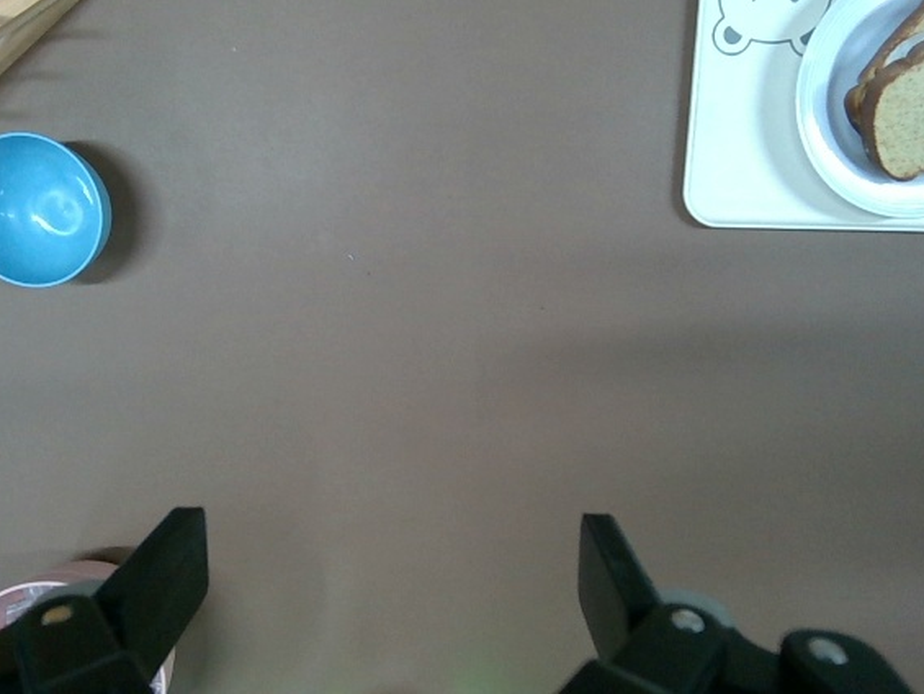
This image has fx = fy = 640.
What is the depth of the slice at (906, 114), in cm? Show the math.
Actual size ≈ 10.2 cm
Edges: (906, 56), (906, 179)
Apparent size = 179 - 56 = 123 px
Depth = focal length * actual size / apparent size = 640 * 10.2 / 123 = 53.1 cm
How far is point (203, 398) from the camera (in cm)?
63.9
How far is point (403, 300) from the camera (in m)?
0.617
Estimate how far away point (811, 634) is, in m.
0.101
